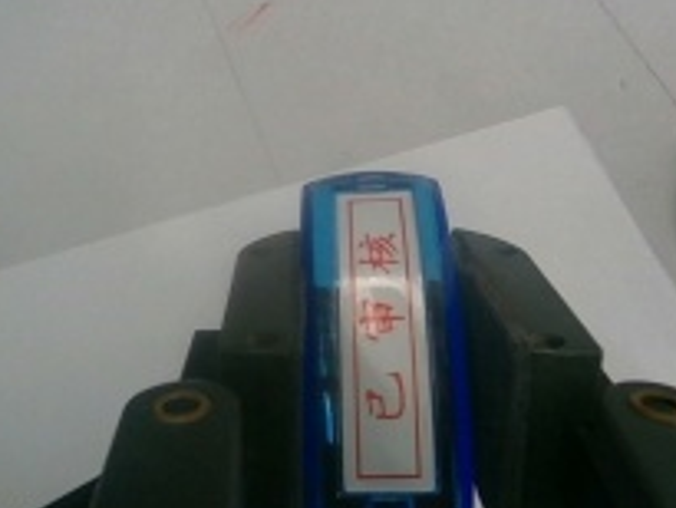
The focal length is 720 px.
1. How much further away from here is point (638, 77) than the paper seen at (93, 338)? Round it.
Approx. 3 cm
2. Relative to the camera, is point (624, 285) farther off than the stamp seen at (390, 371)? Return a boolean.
True
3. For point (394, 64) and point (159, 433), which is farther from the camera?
Point (394, 64)
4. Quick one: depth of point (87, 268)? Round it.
Approx. 15 cm
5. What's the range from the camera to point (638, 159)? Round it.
Approx. 16 cm
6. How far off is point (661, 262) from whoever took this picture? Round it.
Approx. 15 cm
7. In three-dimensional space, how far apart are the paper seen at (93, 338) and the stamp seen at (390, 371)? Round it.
Approx. 8 cm
